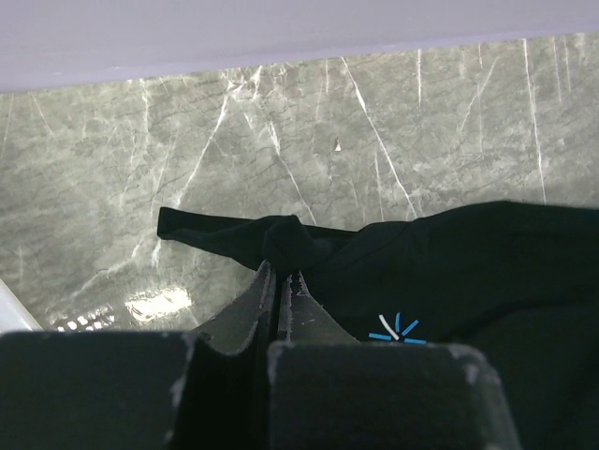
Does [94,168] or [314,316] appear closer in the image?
[314,316]

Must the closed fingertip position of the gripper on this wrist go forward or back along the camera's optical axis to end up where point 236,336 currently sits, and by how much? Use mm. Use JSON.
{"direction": "back", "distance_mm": 74}

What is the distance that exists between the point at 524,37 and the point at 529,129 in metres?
0.118

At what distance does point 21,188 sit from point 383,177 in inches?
12.06

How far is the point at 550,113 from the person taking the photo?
424 mm

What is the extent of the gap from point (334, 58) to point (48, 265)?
0.314 metres

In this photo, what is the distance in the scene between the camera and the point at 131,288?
11.25 inches

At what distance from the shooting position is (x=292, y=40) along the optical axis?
355 mm

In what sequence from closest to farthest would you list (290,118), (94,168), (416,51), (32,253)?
(32,253), (94,168), (290,118), (416,51)

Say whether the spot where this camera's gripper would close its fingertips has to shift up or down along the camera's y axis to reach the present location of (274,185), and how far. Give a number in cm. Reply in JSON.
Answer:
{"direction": "up", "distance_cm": 5.5}

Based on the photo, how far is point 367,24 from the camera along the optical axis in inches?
14.91

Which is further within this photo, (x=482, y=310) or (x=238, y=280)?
(x=482, y=310)

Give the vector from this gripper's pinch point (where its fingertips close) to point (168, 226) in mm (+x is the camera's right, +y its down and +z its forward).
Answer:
(-99, -18, 148)

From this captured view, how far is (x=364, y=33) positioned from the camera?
0.376 meters

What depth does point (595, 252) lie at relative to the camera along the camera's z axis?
0.384m

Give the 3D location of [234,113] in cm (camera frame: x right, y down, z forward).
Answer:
(-5.8, -10.2, 33.0)

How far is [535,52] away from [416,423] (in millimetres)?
539

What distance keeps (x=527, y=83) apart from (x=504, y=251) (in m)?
0.210

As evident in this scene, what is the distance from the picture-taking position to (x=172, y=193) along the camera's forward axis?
12.03 inches

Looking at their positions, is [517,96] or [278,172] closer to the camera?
[278,172]

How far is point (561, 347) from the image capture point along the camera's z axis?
0.358 meters

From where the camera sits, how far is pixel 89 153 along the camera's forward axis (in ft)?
0.968

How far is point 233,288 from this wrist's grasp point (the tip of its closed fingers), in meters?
0.166

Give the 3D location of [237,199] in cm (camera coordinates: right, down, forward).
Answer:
(-5.3, -2.4, 31.8)

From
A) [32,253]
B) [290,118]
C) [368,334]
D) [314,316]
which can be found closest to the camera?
[314,316]

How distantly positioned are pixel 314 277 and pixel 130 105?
0.214 meters

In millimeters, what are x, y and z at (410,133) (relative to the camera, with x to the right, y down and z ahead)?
(114, -95, 372)
